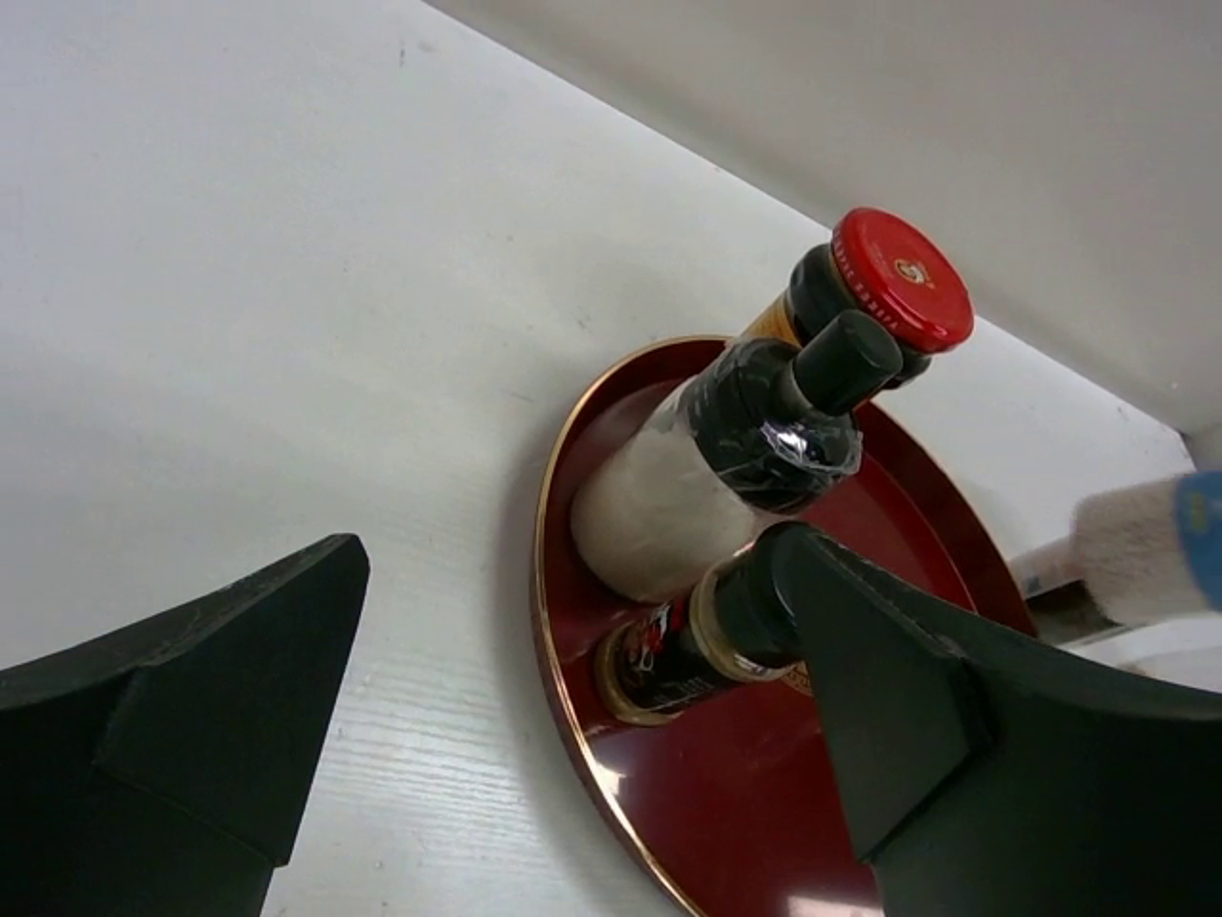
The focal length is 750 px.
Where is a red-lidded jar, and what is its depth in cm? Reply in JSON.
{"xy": [881, 268], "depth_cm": 26.8}
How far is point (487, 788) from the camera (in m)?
0.25
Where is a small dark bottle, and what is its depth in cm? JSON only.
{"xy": [728, 635], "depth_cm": 22.1}
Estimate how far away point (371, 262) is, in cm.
33.6
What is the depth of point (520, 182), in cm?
41.6
